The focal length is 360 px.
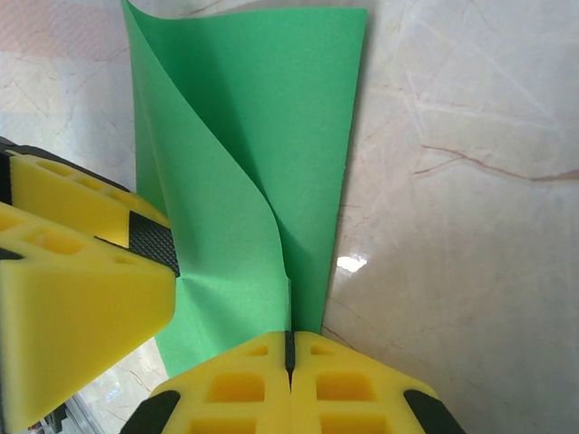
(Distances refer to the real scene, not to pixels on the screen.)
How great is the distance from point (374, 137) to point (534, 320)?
1.67 inches

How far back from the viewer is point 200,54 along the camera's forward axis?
93mm

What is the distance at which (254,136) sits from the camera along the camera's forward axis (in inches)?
3.40

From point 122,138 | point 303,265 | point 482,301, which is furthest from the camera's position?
point 122,138

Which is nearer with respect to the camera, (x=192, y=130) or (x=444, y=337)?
(x=444, y=337)

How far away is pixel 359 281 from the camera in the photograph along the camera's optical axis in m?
0.080

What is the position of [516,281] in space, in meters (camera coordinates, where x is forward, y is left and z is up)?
(0.059, -0.038, -0.011)

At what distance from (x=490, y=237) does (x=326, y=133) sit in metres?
0.037

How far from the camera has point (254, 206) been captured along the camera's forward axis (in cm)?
8.9

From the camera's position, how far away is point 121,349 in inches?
3.20

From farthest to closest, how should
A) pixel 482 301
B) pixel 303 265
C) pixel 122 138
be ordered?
1. pixel 122 138
2. pixel 303 265
3. pixel 482 301

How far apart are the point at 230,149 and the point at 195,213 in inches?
0.87

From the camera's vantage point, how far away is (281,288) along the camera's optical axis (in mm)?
90

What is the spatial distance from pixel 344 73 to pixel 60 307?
0.071 meters

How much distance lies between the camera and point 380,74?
0.221ft

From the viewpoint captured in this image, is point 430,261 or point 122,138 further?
point 122,138

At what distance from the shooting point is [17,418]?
6.7 cm

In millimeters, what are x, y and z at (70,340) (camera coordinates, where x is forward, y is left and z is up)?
(70, 44, -25)

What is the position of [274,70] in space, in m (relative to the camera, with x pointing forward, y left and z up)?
(0.079, 0.003, 0.032)

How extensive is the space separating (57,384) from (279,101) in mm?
75

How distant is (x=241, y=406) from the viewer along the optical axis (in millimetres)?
59

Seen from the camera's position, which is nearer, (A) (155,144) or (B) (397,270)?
(B) (397,270)

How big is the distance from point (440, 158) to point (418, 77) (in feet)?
0.049
